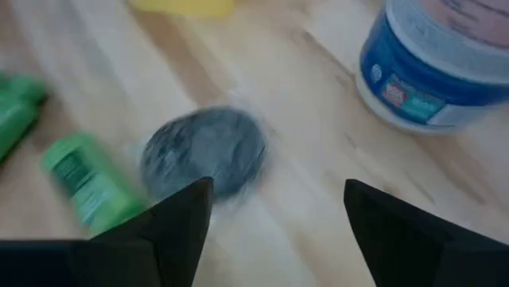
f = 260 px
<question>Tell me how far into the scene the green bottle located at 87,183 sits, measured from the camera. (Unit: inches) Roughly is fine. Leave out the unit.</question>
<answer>7</answer>
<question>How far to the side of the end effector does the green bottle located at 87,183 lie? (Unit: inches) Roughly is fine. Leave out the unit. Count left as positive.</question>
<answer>5</answer>
